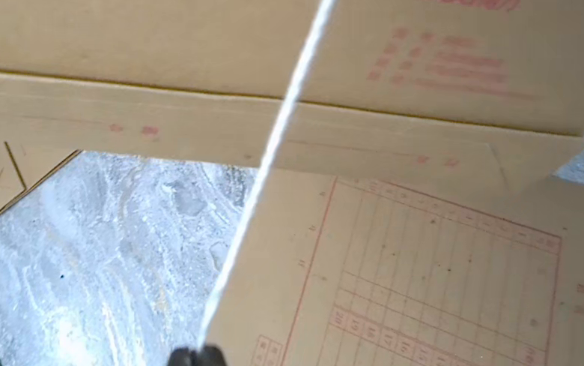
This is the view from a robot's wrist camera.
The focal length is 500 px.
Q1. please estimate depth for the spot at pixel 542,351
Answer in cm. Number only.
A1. 33.7

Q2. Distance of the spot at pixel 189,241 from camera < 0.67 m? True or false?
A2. True

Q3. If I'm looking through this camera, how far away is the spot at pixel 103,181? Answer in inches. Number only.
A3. 15.3

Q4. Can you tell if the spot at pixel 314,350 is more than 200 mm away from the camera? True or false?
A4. True

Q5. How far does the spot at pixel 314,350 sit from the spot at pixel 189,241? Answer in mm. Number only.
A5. 107

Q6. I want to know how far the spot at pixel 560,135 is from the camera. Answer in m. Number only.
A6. 0.180

